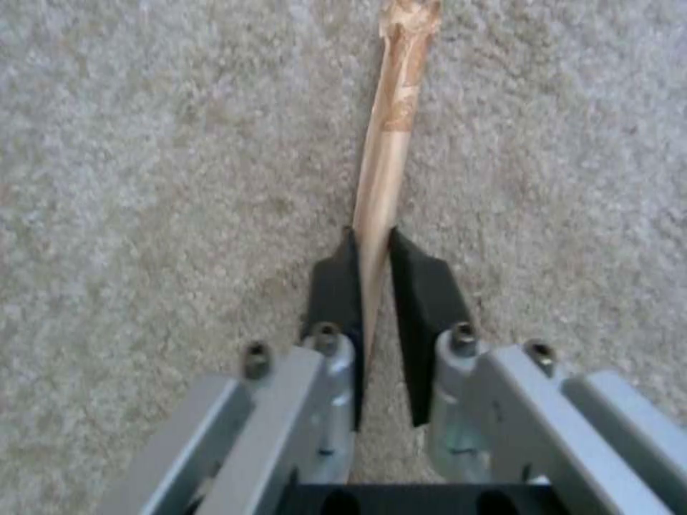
distance camera to pixel [172, 38]: 15 cm
pixel [111, 123] distance from viewpoint: 15 cm
estimated 3D distance, pixel [16, 312] to the wooden stick @ [387, 158]: 16 cm
distance camera to the wooden stick @ [387, 158]: 13 cm
pixel [16, 312] depth from viewpoint: 14 cm
pixel [79, 313] to pixel [111, 123] dist: 6 cm
